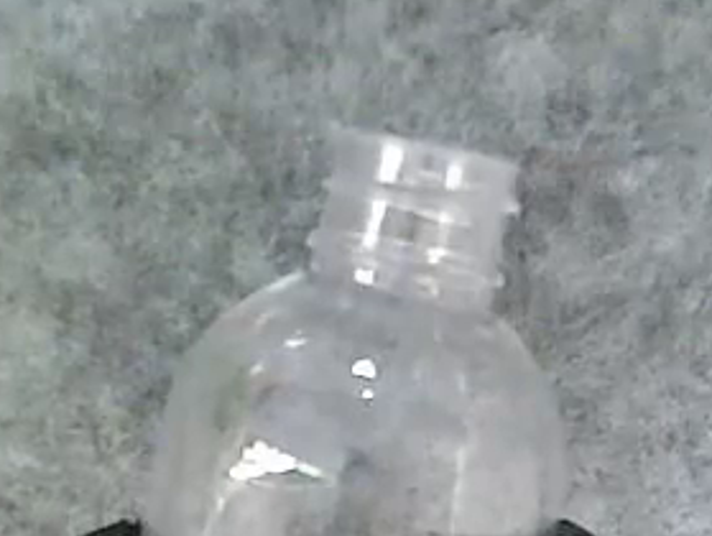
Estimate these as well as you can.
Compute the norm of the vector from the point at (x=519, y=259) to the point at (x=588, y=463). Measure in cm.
approx 2.9 cm
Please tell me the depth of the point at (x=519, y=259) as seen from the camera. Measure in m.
Around 0.143 m.
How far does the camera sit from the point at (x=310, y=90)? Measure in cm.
I'd estimate 13.4 cm.
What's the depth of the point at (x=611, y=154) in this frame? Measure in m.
It's about 0.143 m away.
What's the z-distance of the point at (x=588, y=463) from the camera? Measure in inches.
About 5.9 in from the camera.
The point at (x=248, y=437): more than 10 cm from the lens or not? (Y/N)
Y.
